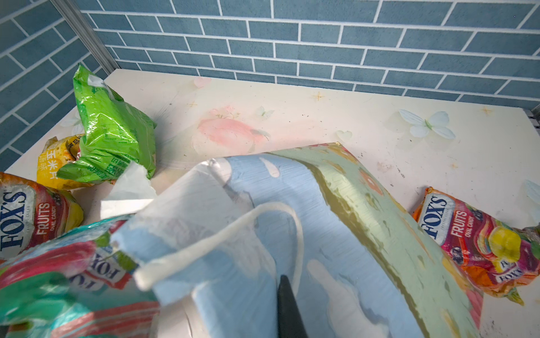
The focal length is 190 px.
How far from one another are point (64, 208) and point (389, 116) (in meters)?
0.66

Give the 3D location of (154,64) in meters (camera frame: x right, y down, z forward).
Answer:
(-0.376, -0.329, 0.603)

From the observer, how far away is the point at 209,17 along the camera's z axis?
1.524 ft

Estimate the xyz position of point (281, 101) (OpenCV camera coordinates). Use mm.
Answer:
(24, -179, 494)

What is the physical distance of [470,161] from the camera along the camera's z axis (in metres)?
0.38

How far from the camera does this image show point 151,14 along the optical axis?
1.612 feet

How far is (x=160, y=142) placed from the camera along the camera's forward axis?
44.0 centimetres

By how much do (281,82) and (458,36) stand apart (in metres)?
0.39

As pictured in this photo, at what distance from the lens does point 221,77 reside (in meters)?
0.58

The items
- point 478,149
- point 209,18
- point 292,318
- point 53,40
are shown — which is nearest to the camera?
point 292,318

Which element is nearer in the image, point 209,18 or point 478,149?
point 478,149

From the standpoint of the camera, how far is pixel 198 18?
0.47 m

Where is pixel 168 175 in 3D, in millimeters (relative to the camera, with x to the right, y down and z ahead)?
(-215, 0, 391)

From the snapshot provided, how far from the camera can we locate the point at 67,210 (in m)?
0.32

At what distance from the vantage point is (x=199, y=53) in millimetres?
541

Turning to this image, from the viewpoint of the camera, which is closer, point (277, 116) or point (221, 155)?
point (221, 155)

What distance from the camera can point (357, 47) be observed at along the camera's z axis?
0.44 meters

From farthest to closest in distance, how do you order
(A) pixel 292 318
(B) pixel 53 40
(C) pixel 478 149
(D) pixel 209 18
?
1. (B) pixel 53 40
2. (D) pixel 209 18
3. (C) pixel 478 149
4. (A) pixel 292 318

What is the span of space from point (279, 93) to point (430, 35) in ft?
1.09

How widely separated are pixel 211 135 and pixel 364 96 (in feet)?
1.28

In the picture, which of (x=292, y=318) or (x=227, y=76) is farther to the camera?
(x=227, y=76)

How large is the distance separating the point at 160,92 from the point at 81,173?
1.106ft
